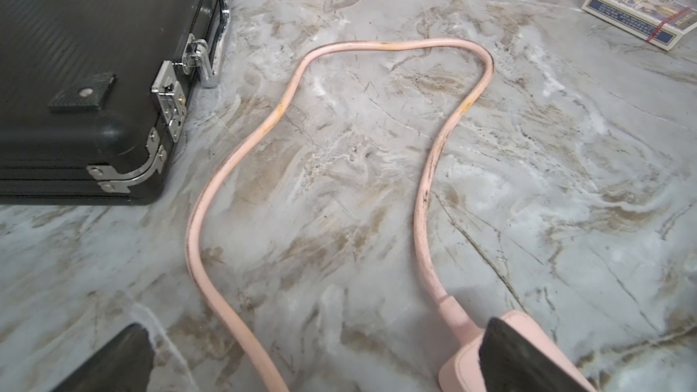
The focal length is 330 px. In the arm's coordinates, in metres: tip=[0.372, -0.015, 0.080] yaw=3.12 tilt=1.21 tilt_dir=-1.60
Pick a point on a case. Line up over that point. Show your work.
Case: pixel (0, 46)
Going straight down, the gripper lands at: (310, 385)
Error right in the image ≈ -0.177 m
Error up in the image ≈ 0.139 m
Image right, in the arm's axes = (cos(yaw), sin(yaw)) = (cos(3.12), sin(3.12)) = (-1.000, 0.022)
Image up, in the arm's axes = (-sin(yaw), cos(yaw)) = (-0.022, -1.000)
Move = error right × image right + error up × image up = -0.177 × (-1.000, 0.022) + 0.139 × (-0.022, -1.000) = (0.174, -0.143) m
Goal = tip + move = (0.372, -0.015) + (0.174, -0.143) = (0.546, -0.158) m
Distance to move = √(0.174² + (-0.143)²) = 0.225 m
Lined up already (within 0.02 m)? 0.225 ≥ 0.02, so no
